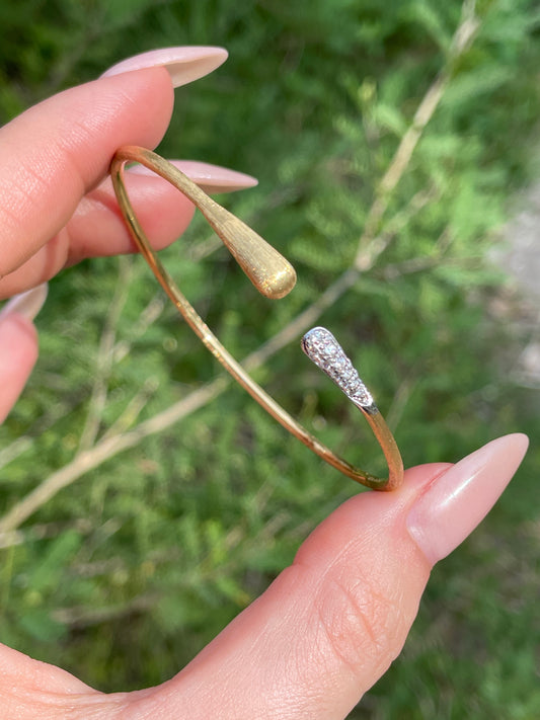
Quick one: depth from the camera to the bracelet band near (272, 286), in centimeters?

About 12.0 centimeters from the camera.

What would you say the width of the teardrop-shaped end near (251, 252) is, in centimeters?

Best guess: 0.5 centimeters.

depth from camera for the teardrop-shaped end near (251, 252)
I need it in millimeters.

Somewhere near 121 millimeters.

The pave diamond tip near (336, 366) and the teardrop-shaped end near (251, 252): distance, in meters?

Best guess: 0.020 meters.

